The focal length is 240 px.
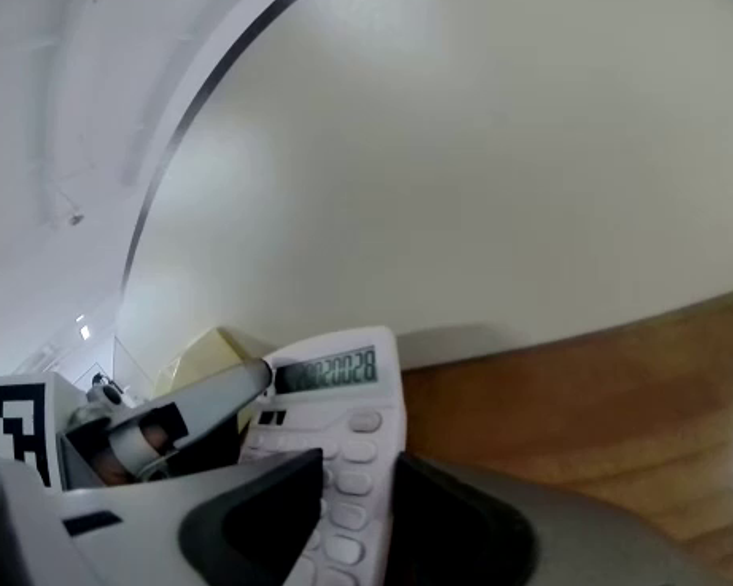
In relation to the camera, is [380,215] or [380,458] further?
[380,215]

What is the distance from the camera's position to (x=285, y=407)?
0.124m

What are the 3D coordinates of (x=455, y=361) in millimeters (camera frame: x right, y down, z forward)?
(67, 50, 169)

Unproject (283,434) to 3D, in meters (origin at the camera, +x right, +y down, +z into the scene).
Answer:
(-0.046, 0.077, 0.113)

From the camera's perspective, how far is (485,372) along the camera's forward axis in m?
0.146

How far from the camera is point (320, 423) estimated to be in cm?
10.9

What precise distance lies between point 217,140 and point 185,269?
142mm

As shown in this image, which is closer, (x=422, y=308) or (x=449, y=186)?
(x=449, y=186)

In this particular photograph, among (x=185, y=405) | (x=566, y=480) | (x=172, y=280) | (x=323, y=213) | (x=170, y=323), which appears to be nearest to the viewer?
(x=566, y=480)

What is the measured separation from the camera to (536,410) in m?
0.104

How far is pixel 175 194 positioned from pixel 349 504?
0.856 ft

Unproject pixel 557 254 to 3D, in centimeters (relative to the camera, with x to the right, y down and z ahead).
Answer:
(10.4, -2.4, 11.4)

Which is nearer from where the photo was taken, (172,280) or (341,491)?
(341,491)

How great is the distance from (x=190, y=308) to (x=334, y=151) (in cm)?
25.2

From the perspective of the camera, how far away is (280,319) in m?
0.209

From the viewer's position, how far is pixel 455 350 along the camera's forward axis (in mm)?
165

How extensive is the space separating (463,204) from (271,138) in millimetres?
118

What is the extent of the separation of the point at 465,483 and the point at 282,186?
0.177m

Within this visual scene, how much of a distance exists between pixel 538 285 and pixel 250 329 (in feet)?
0.813

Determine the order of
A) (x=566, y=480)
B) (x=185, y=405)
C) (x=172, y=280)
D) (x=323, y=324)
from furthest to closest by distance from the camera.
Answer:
1. (x=172, y=280)
2. (x=323, y=324)
3. (x=185, y=405)
4. (x=566, y=480)

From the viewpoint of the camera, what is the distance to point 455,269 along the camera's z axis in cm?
13.9

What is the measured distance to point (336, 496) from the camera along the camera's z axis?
0.083 metres

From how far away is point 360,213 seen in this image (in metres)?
0.141
